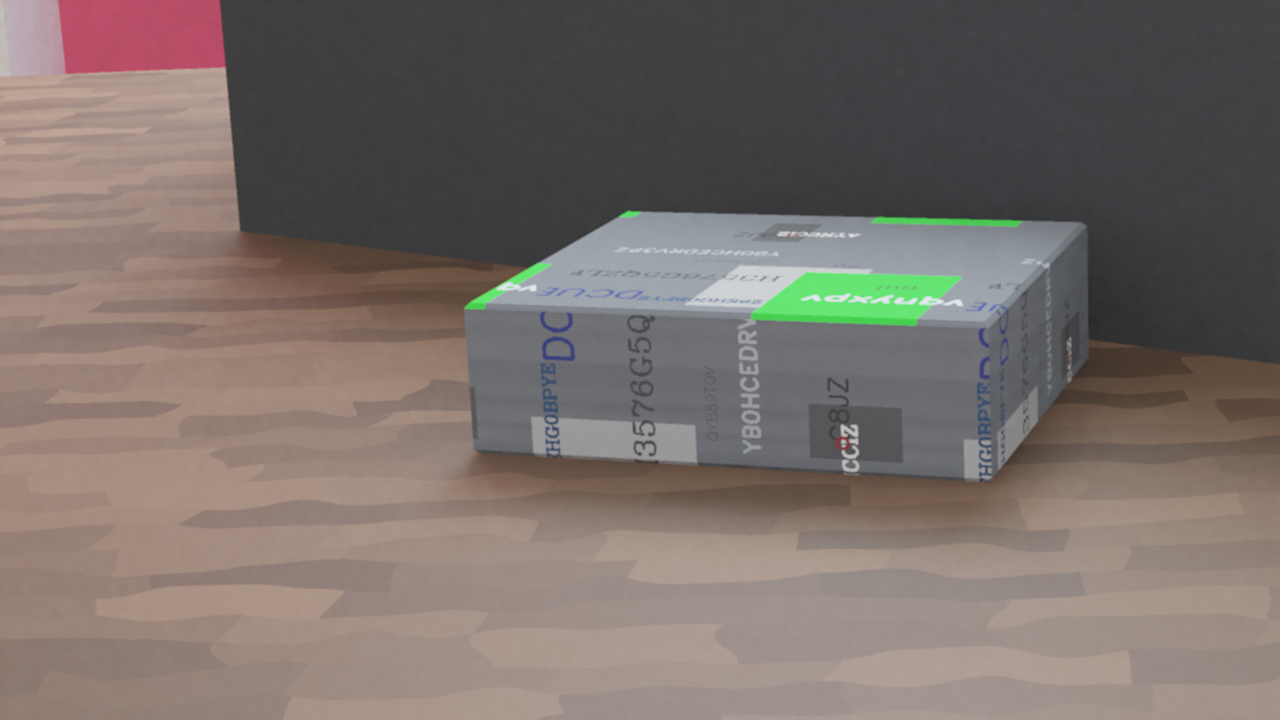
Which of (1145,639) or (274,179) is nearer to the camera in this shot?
(1145,639)

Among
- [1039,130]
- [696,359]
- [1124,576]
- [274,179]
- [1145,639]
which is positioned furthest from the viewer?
[274,179]

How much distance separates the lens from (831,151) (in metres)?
0.517

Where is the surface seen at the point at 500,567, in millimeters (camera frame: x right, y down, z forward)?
(-20, 29, 385)

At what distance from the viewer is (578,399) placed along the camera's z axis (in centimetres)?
43.1

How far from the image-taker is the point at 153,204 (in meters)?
0.664

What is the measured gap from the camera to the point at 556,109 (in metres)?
0.558

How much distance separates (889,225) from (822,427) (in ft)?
0.224

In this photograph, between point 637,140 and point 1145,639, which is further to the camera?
point 637,140

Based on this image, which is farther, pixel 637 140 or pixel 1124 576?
pixel 637 140

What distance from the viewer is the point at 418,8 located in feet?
1.888

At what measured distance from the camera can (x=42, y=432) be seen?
466 mm

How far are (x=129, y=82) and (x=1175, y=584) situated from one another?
1.863 ft

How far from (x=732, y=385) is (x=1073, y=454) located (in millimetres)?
54

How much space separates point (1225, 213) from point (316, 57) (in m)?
0.219

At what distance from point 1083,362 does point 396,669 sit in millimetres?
169

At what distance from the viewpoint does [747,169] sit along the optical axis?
0.531 m

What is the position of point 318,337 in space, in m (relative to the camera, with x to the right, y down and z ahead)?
(-0.062, -0.004, 0.523)

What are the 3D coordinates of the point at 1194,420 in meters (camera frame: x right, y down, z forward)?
(0.089, 0.010, 0.438)

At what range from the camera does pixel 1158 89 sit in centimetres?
47.1

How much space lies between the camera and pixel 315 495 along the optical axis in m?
0.423

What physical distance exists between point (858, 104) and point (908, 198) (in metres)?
0.020

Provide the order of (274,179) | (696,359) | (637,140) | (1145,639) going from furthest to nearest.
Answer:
1. (274,179)
2. (637,140)
3. (696,359)
4. (1145,639)
